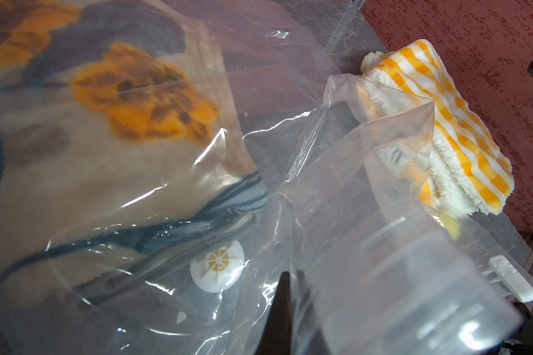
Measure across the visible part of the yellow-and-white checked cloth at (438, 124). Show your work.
Real size ≈ 25.5 cm
Edges: (404, 47), (477, 210)
Size in the image = √((477 − 404)² + (210 − 47)²) = 179 px
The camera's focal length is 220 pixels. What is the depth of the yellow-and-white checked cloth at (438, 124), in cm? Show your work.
Depth = focal length × real size / size in the image = 220 × 25.5 / 179 = 31.3 cm
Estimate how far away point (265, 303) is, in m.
0.240
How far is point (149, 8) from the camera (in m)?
0.222
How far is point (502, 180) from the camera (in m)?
0.296
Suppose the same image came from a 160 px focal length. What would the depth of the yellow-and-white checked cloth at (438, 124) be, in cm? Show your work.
Depth = focal length × real size / size in the image = 160 × 25.5 / 179 = 22.8 cm
